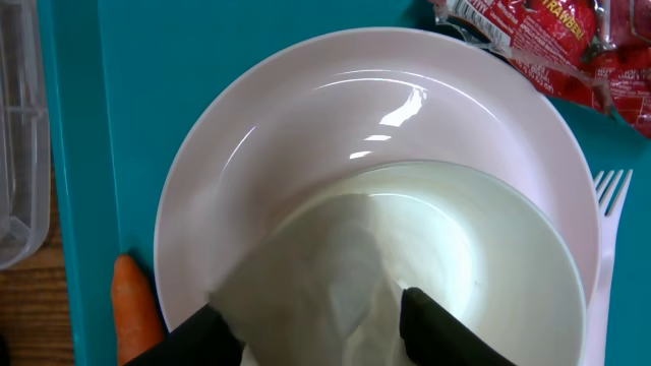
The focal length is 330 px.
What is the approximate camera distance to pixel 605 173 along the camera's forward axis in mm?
154

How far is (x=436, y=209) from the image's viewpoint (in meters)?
0.135

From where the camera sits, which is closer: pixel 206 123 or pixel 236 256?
pixel 206 123

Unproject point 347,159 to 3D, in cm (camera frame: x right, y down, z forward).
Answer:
(0.9, -1.1, 14.9)

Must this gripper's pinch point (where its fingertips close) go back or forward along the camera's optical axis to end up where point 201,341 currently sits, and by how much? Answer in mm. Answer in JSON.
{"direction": "back", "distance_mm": 33}

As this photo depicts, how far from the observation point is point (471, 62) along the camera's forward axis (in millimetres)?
129

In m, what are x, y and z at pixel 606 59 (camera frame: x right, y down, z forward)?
(0.125, -0.055, 0.145)

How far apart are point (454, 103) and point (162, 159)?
0.433 feet

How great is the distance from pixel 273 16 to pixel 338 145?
6.4 cm

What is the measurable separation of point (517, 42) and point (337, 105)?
0.262 feet

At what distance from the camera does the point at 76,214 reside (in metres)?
0.139

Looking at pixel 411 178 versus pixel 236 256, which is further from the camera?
pixel 236 256

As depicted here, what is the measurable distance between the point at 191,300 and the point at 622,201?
202 millimetres

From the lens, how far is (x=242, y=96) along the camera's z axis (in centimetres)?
13.0

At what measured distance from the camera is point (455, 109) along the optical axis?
0.141m

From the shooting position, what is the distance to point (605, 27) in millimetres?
141

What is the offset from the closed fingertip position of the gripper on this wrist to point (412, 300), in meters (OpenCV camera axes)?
(0.023, -0.003, -0.009)

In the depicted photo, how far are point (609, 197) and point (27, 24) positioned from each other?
0.270m

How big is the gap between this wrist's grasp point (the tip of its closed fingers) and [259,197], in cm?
6.7

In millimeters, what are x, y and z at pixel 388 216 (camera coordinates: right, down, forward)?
(25, 13, 135)

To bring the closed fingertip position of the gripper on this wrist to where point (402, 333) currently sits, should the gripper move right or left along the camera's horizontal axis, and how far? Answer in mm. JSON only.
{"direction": "right", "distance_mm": 23}

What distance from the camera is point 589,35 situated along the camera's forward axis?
0.142 meters

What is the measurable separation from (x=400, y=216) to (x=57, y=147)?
0.472ft

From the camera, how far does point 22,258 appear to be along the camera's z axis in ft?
0.478
